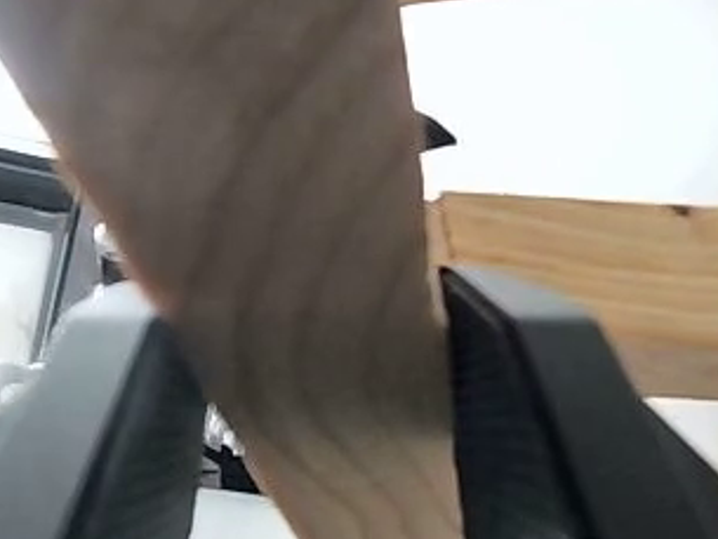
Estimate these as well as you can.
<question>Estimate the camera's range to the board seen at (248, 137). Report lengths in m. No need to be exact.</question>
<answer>Around 0.06 m.</answer>
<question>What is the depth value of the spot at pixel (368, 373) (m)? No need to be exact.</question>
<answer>Around 0.08 m.</answer>
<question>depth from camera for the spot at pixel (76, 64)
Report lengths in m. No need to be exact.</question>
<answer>Around 0.06 m.</answer>
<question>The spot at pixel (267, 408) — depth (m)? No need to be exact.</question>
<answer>Around 0.09 m.</answer>
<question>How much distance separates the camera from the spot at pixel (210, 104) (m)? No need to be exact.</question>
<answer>Around 0.06 m.</answer>
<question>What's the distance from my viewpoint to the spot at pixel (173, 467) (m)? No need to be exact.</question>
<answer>Around 0.07 m.</answer>
